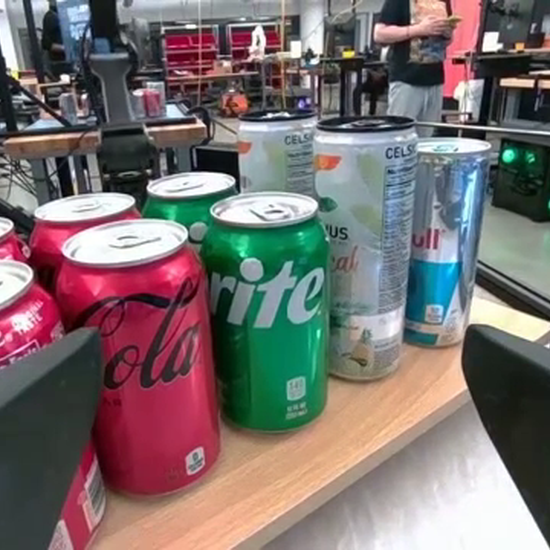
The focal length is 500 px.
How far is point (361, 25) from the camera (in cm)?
485.3
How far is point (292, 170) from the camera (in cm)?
28.6
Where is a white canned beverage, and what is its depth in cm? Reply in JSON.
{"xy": [365, 147], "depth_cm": 25.7}
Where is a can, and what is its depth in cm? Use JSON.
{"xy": [263, 249], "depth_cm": 23.3}
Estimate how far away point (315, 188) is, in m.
0.29
